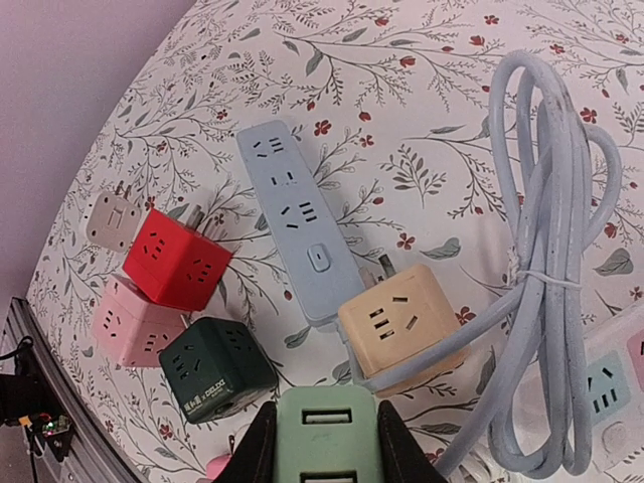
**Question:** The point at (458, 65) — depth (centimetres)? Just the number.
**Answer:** 26.8

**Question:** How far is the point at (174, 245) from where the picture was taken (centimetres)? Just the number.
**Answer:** 23.7

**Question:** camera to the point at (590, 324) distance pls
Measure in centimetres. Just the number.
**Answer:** 17.6

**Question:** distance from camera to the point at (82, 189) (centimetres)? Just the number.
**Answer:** 42.4

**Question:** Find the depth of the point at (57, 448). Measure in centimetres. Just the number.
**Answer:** 28.8

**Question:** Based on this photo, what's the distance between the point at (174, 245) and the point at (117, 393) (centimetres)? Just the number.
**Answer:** 19.8

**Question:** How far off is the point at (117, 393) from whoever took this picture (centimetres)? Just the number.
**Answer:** 29.1

